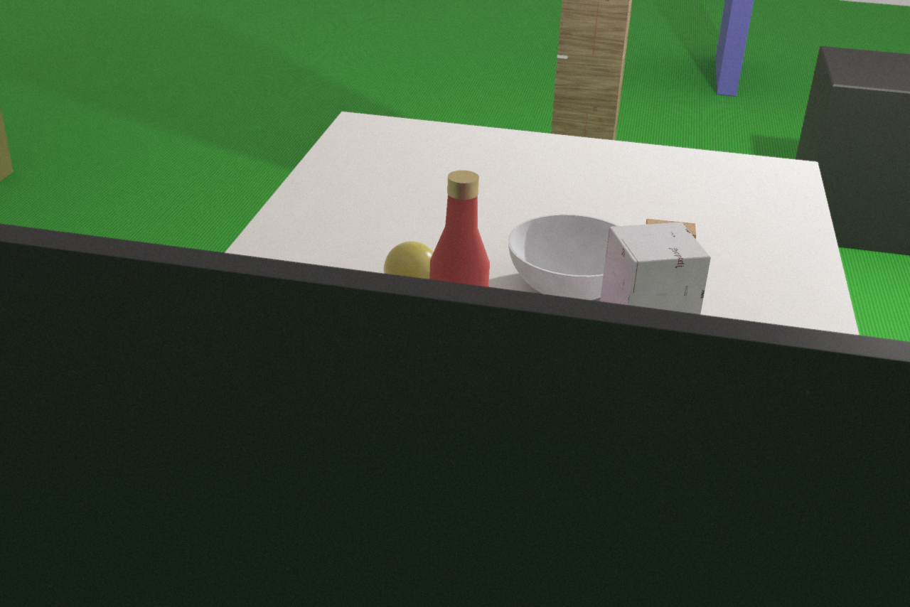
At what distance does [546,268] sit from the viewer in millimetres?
1310

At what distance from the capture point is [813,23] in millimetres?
4817

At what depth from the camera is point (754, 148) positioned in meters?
3.511

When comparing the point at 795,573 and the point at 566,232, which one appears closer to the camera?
the point at 795,573

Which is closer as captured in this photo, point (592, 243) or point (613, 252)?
point (613, 252)

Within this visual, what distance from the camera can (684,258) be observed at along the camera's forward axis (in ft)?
3.007

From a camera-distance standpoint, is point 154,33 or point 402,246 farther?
point 154,33

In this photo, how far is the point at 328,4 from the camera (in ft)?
15.822

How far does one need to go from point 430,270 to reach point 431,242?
337mm

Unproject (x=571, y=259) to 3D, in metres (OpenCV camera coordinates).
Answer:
(0.148, -0.055, 1.322)

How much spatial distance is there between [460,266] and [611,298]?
149 mm

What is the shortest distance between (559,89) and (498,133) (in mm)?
950

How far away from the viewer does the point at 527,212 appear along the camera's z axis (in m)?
1.459

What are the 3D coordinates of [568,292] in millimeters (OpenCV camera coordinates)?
(131, -13, 1208)

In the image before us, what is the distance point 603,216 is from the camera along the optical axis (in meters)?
1.455

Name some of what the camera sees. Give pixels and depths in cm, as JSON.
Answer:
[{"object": "bowl", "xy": [561, 254], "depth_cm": 132.4}]

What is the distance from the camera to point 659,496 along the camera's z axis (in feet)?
1.972

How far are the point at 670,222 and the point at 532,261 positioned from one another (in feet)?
0.647
